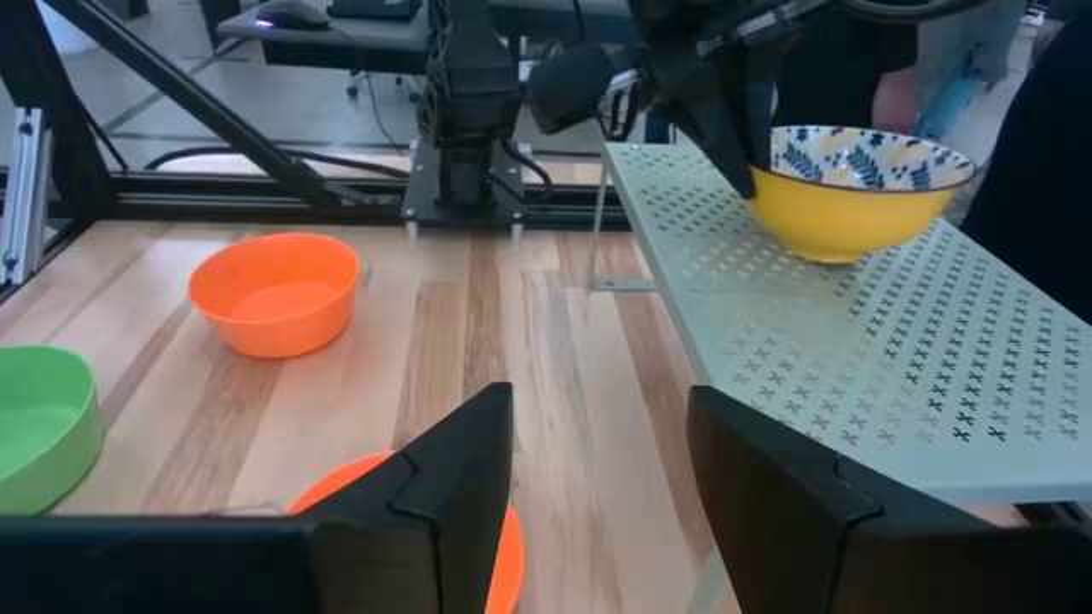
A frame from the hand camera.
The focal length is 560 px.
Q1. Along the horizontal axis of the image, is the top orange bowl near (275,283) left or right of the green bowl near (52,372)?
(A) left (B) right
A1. (B) right

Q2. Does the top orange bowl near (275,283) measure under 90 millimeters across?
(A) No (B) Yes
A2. (A) No

